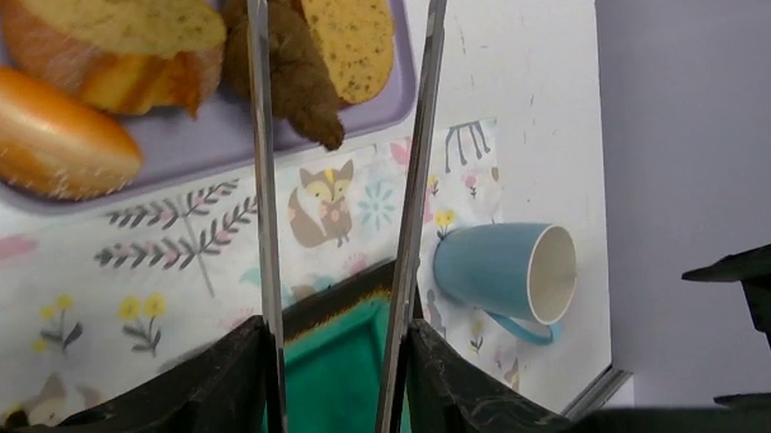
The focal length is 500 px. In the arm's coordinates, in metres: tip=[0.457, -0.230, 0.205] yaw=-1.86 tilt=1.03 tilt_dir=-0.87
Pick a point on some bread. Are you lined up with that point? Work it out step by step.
Bread: pixel (114, 33)
Going straight down, the gripper lands at: (132, 280)
Offset right in the image ≈ -0.021 m
Offset up in the image ≈ 0.118 m
Image right, in the arm's axes = (cos(yaw), sin(yaw)) = (cos(-1.86), sin(-1.86)) = (-0.285, -0.958)
Image up, in the arm's axes = (-sin(yaw), cos(yaw)) = (0.958, -0.285)
Move = offset right × image right + offset up × image up = -0.021 × (-0.285, -0.958) + 0.118 × (0.958, -0.285) = (0.119, -0.014) m
Target = tip + move = (0.457, -0.230) + (0.119, -0.014) = (0.576, -0.244) m
Distance to move = √(0.119² + (-0.014)²) = 0.120 m
Lined up (within 0.02 m)? 0.120 ≥ 0.02, so no
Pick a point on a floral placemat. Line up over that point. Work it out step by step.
Floral placemat: pixel (78, 309)
Going straight down, the gripper lands at: (132, 280)
Offset right in the image ≈ -0.028 m
Offset up in the image ≈ -0.014 m
Image right, in the arm's axes = (cos(yaw), sin(yaw)) = (cos(-1.86), sin(-1.86)) = (-0.285, -0.958)
Image up, in the arm's axes = (-sin(yaw), cos(yaw)) = (0.958, -0.285)
Move = offset right × image right + offset up × image up = -0.028 × (-0.285, -0.958) + (-0.014) × (0.958, -0.285) = (-0.005, 0.031) m
Target = tip + move = (0.457, -0.230) + (-0.005, 0.031) = (0.452, -0.199) m
Distance to move = √((-0.005)² + 0.031²) = 0.031 m
Lined up before moving (within 0.02 m)? 0.031 ≥ 0.02, so no
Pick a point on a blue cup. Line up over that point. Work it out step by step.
Blue cup: pixel (512, 271)
Going straight down, the gripper lands at: (132, 280)
Offset right in the image ≈ 0.256 m
Offset up in the image ≈ -0.004 m
Image right, in the arm's axes = (cos(yaw), sin(yaw)) = (cos(-1.86), sin(-1.86)) = (-0.285, -0.958)
Image up, in the arm's axes = (-sin(yaw), cos(yaw)) = (0.958, -0.285)
Move = offset right × image right + offset up × image up = 0.256 × (-0.285, -0.958) + (-0.004) × (0.958, -0.285) = (-0.077, -0.244) m
Target = tip + move = (0.457, -0.230) + (-0.077, -0.244) = (0.380, -0.474) m
Distance to move = √((-0.077)² + (-0.244)²) = 0.256 m
Lined up before moving (within 0.02 m)? 0.256 ≥ 0.02, so no
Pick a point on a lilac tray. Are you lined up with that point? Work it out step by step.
Lilac tray: pixel (184, 150)
Going straight down, the gripper lands at: (132, 280)
Offset right in the image ≈ 0.032 m
Offset up in the image ≈ 0.076 m
Image right, in the arm's axes = (cos(yaw), sin(yaw)) = (cos(-1.86), sin(-1.86)) = (-0.285, -0.958)
Image up, in the arm's axes = (-sin(yaw), cos(yaw)) = (0.958, -0.285)
Move = offset right × image right + offset up × image up = 0.032 × (-0.285, -0.958) + 0.076 × (0.958, -0.285) = (0.064, -0.052) m
Target = tip + move = (0.457, -0.230) + (0.064, -0.052) = (0.521, -0.282) m
Distance to move = √(0.064² + (-0.052)²) = 0.082 m
Lined up (within 0.02 m)? 0.082 ≥ 0.02, so no
